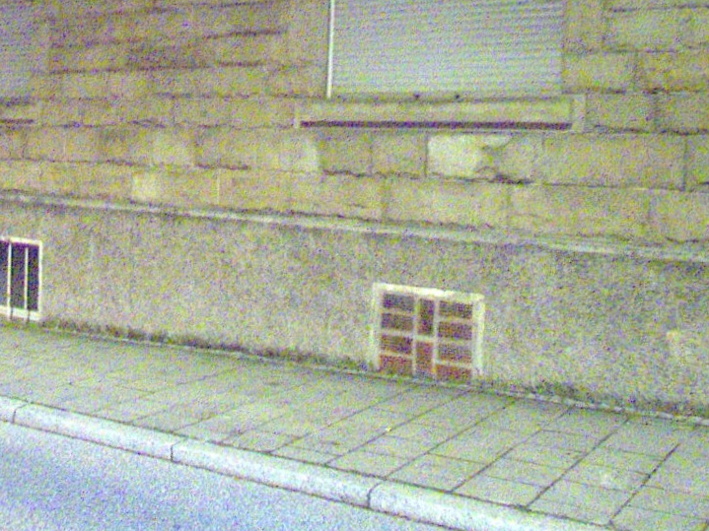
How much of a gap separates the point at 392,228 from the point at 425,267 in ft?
1.03

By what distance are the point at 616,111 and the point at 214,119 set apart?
2.85 m

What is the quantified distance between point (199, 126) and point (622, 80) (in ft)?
10.1

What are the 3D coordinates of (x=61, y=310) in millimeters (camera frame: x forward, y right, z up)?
(8311, -2511, -408)

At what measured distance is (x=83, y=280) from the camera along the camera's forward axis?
8142mm

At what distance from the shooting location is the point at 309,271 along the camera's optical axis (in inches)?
278

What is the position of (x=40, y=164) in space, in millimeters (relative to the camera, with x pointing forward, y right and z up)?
(8374, -2752, 852)

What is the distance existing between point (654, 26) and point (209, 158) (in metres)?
3.17

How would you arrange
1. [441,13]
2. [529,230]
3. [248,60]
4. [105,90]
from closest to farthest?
[529,230] → [441,13] → [248,60] → [105,90]

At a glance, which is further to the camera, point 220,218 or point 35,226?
point 35,226

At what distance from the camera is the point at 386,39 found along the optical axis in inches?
275

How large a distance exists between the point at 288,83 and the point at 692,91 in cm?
259

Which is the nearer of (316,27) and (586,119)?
(586,119)

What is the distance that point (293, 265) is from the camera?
7140 mm

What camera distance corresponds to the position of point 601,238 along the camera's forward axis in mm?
6231

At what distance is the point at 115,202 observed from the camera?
7.96 meters

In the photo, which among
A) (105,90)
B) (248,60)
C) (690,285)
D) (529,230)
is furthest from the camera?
(105,90)

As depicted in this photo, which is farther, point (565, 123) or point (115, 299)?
point (115, 299)

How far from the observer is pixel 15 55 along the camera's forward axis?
346 inches

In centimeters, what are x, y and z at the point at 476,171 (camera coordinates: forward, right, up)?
(656, 75, 59)

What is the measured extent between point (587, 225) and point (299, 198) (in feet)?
6.37

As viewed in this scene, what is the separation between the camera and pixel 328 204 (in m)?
7.02

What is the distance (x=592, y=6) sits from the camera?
20.1 feet
